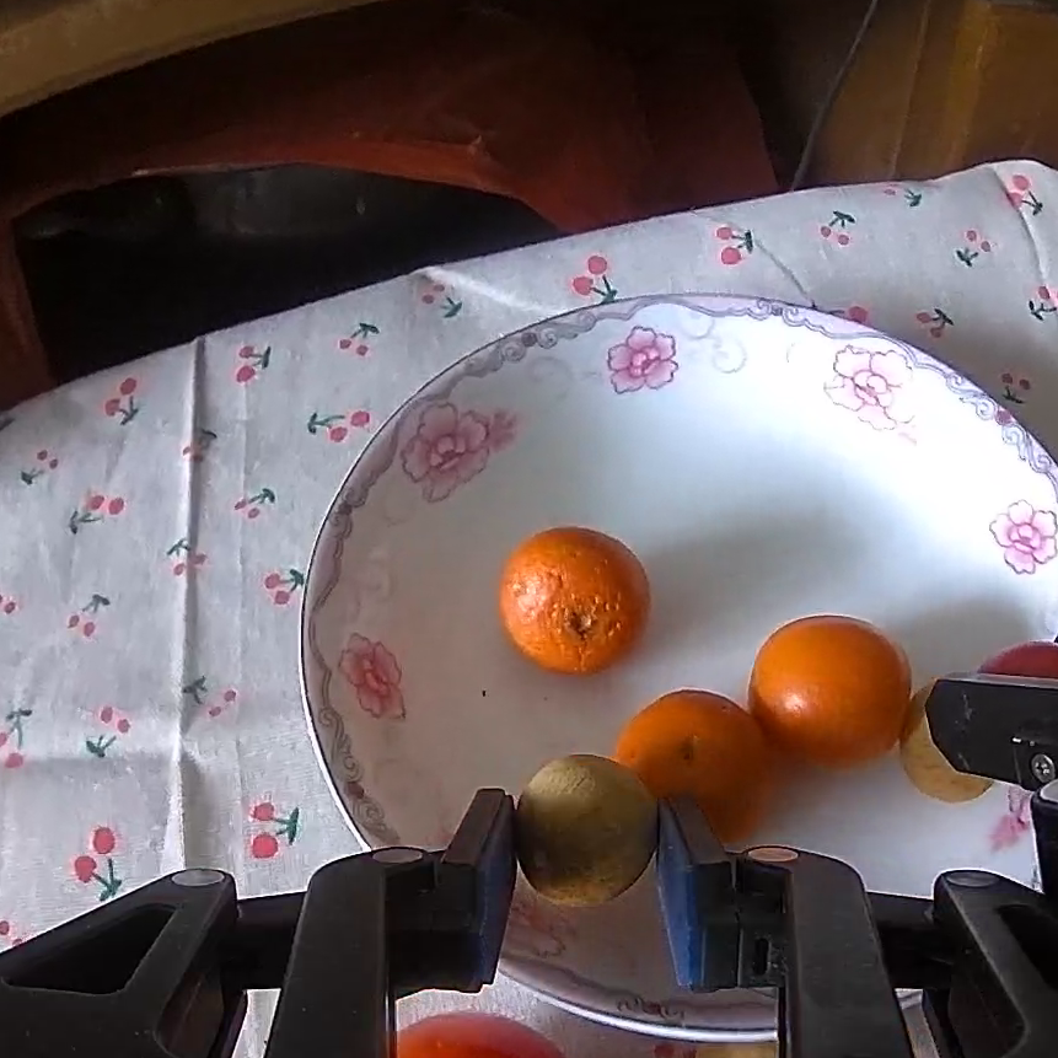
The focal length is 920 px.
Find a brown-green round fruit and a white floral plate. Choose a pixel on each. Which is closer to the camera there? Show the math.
Brown-green round fruit: pixel (587, 843), depth ≈ 14.2 cm
White floral plate: pixel (940, 411), depth ≈ 22.7 cm
Compare the depths: 14.2 < 22.7
Answer: brown-green round fruit
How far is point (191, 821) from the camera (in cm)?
19.8
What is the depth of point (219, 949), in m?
0.086
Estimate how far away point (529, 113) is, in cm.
30.4
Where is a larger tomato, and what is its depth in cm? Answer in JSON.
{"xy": [474, 1045], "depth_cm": 14.5}
